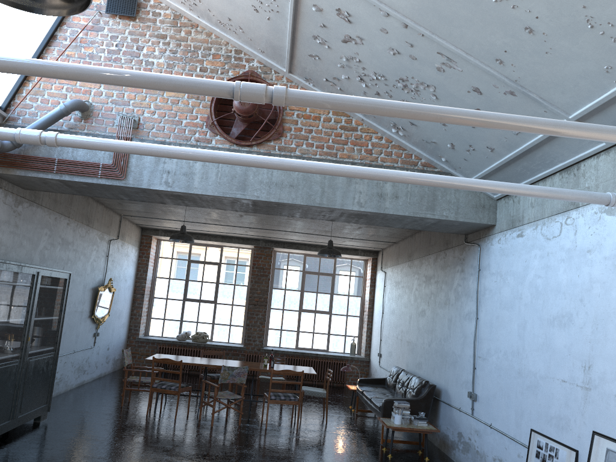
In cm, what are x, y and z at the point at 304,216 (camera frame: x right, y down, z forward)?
(-5, -22, 806)

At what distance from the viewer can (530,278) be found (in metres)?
6.21

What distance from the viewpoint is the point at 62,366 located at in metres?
10.2

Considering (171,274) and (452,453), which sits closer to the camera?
(452,453)

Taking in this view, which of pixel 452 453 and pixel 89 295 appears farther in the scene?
pixel 89 295

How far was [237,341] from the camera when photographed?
621 inches

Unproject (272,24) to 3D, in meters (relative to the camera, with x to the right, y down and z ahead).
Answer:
(-0.42, -2.47, 6.40)

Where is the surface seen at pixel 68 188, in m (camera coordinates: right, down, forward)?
(-3.41, -0.60, 7.60)

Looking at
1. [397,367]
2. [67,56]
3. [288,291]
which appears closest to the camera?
[67,56]

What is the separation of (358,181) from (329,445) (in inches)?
162

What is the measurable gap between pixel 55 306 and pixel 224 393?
10.3 ft

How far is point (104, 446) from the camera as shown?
7.10m

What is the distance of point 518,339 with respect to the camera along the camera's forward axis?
634 cm

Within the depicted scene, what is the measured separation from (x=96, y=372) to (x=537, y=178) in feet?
34.5

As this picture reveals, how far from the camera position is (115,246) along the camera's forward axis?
42.0 feet

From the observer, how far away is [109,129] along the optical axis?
7.24 meters

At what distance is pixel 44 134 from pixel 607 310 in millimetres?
4858

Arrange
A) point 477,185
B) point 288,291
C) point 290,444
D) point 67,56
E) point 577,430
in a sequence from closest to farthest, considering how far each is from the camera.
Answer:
point 477,185 < point 577,430 < point 67,56 < point 290,444 < point 288,291

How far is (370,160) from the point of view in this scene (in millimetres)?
7440

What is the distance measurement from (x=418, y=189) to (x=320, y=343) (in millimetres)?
9545

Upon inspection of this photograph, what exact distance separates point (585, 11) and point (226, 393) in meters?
7.89

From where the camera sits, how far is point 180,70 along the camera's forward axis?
7431mm
